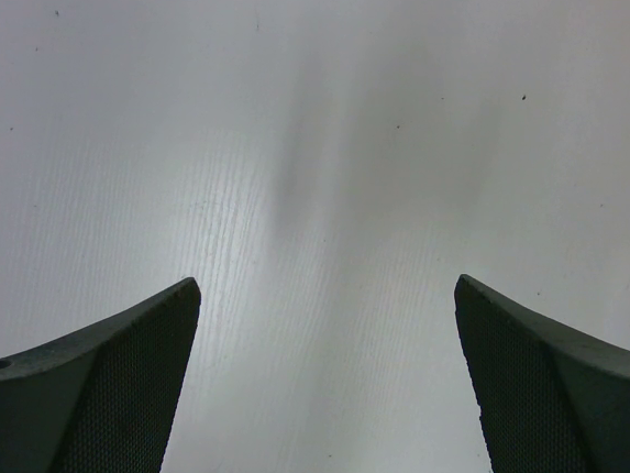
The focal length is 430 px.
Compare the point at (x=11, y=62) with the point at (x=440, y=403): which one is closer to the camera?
point at (x=11, y=62)
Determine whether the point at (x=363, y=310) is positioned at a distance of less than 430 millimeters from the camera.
yes
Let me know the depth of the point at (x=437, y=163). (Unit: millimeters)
326
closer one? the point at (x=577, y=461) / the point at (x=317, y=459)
point at (x=577, y=461)
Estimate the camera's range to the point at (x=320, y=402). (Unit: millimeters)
352
